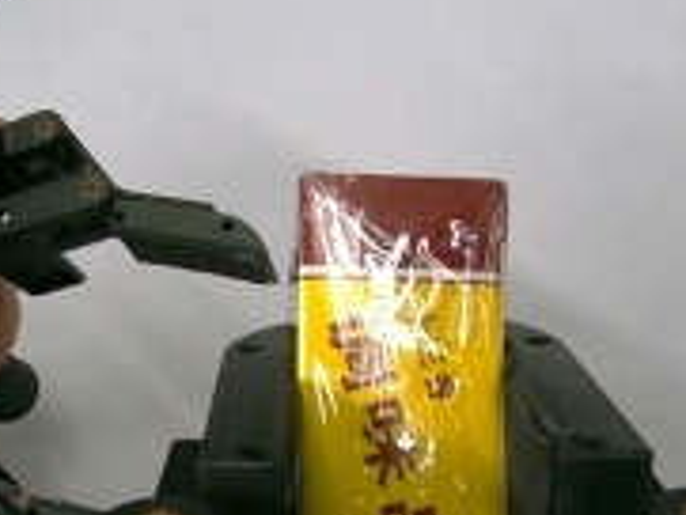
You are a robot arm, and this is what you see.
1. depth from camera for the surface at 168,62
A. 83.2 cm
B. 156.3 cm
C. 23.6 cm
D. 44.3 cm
D.
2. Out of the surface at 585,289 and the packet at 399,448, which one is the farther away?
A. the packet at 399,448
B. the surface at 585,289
B.
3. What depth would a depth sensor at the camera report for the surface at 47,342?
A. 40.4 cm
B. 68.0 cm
A.
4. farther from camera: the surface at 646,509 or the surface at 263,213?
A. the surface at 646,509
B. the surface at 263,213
B.
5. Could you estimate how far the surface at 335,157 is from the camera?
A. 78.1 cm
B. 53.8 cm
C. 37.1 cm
C.
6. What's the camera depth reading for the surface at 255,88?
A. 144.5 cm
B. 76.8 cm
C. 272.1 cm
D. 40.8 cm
D.
